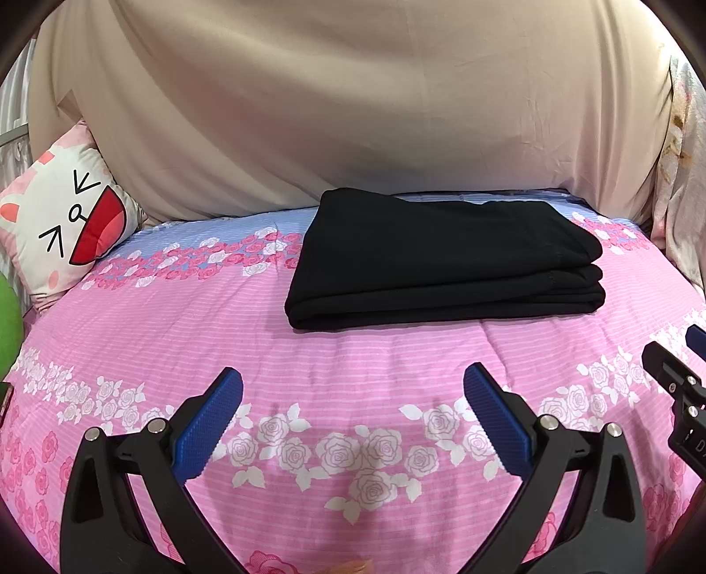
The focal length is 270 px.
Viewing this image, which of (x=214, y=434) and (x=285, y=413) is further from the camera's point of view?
(x=285, y=413)

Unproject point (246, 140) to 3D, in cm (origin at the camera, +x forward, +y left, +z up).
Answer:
(36.0, 16.5, 23.1)

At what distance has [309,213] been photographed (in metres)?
0.455

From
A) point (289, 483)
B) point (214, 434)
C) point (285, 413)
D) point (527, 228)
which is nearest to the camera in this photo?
point (214, 434)

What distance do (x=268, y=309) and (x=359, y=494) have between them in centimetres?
18.9

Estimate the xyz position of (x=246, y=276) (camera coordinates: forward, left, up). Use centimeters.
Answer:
(31.1, 12.6, 1.2)

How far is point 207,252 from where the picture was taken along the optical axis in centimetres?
38.2

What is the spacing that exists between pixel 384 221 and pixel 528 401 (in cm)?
21.8

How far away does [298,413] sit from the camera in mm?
162

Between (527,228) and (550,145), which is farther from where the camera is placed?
(550,145)

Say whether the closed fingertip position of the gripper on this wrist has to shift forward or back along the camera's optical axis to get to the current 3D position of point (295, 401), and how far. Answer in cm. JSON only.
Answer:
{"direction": "forward", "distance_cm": 4.0}

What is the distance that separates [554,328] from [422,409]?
0.493 feet

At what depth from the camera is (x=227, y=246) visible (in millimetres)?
392

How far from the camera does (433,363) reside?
0.186 metres

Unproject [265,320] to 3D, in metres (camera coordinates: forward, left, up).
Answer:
(0.243, 0.080, -0.032)

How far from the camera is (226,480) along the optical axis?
119 mm

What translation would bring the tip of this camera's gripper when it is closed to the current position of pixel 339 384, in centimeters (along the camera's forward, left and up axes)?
(4.9, 0.8, -3.3)

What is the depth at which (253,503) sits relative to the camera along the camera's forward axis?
0.108 m

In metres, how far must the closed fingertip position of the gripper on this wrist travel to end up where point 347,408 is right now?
0.056

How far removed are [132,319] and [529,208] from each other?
517 millimetres

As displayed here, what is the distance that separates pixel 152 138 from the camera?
1.137 ft

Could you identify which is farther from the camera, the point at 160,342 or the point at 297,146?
the point at 297,146

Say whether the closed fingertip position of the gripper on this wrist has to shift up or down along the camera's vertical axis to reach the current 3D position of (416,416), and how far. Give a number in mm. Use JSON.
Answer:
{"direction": "down", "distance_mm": 48}

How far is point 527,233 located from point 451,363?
0.165 metres

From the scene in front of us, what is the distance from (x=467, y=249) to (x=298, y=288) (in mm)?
149

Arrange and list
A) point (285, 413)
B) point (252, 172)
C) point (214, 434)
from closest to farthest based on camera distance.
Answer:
1. point (214, 434)
2. point (285, 413)
3. point (252, 172)

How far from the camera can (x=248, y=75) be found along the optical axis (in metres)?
0.264
